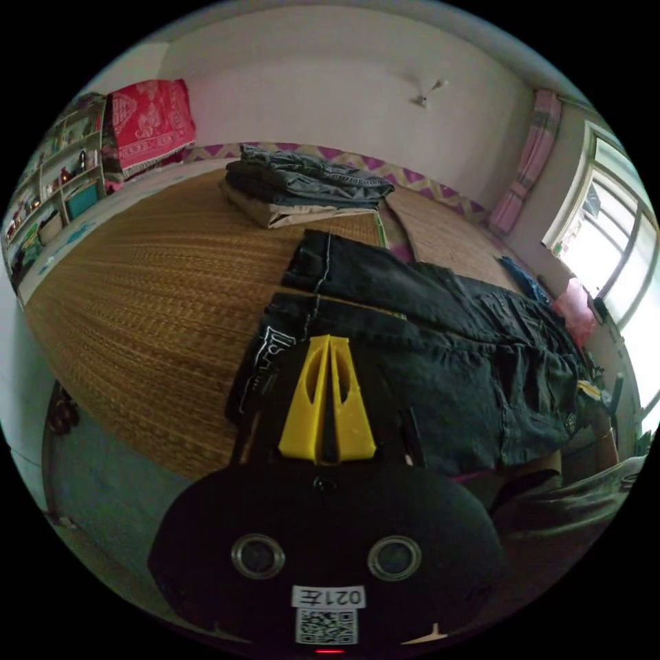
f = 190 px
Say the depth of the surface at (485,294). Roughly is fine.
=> 48 centimeters
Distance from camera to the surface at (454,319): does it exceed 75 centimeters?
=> no
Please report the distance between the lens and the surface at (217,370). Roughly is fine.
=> 19 centimeters
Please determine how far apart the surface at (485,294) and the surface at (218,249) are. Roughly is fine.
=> 71 centimeters
